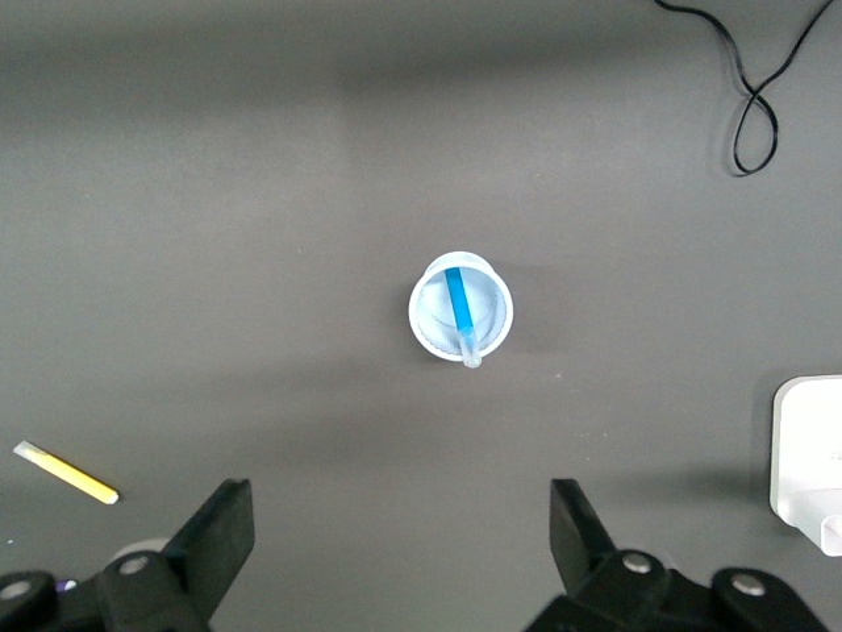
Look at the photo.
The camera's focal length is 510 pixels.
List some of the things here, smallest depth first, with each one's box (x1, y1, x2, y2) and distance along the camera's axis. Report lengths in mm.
blue marker: [445, 267, 482, 369], 446 mm
yellow marker: [13, 441, 120, 504], 614 mm

